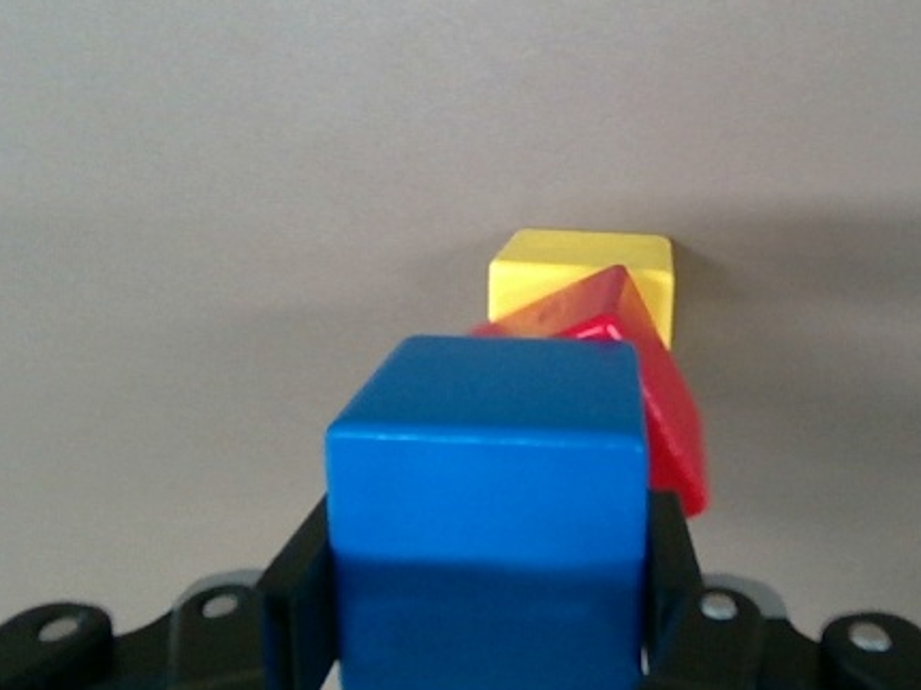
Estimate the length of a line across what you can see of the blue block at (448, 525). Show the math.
True size ≈ 5.1 cm
Edge pixels: (328, 525), (646, 525)
Apparent size = 646 - 328 = 318 px
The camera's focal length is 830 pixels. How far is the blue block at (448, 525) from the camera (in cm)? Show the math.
Distance from the camera = focal length · true size / apparent size = 830 · 5.1 / 318 = 13.3 cm
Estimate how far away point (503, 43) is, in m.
0.26
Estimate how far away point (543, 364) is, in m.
0.16
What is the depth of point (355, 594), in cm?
13.4
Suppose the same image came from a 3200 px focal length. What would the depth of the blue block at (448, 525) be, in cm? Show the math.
Distance from the camera = focal length · true size / apparent size = 3200 · 5.1 / 318 = 51.3 cm
